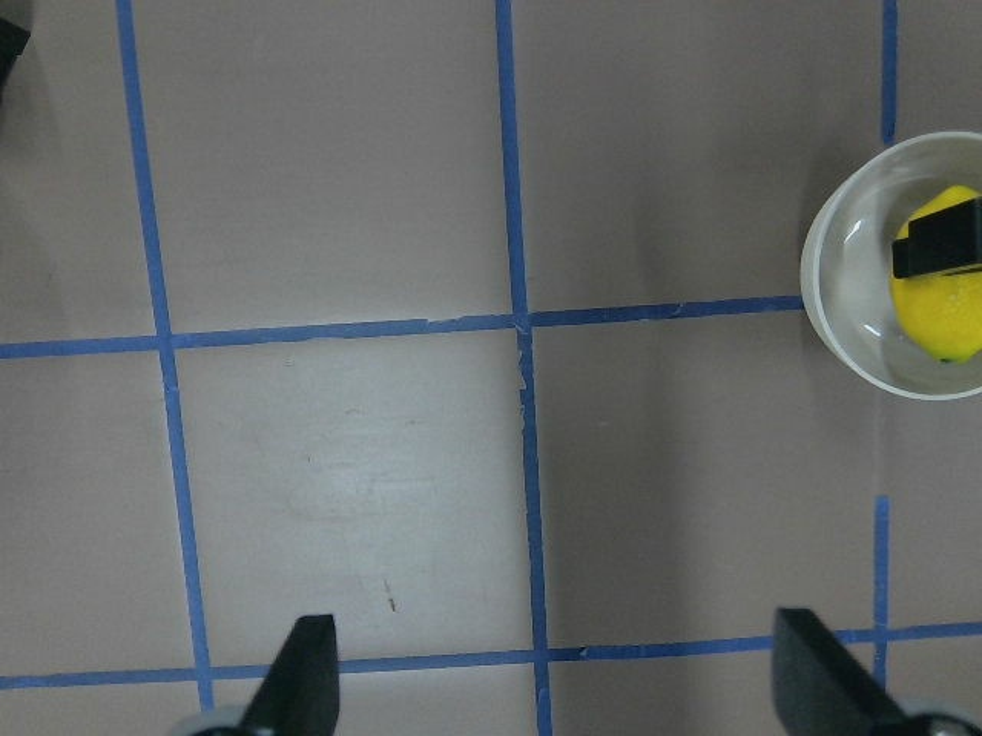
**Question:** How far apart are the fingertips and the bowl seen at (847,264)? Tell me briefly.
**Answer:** 40.0 cm.

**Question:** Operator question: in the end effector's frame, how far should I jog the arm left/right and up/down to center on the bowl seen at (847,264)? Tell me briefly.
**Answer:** Shift 21.8 cm right and 9.2 cm up.

